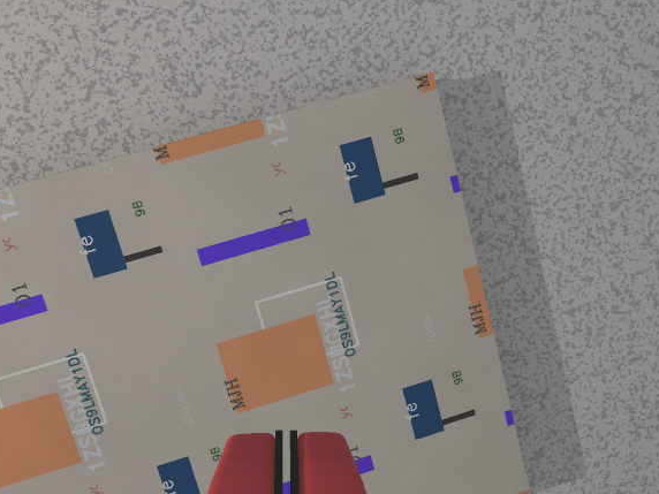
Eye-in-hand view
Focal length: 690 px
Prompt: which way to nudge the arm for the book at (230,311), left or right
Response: left

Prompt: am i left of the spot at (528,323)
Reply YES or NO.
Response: YES

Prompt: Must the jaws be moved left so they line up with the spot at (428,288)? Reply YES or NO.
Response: NO

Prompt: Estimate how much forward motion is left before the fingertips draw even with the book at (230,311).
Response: approximately 111 millimeters

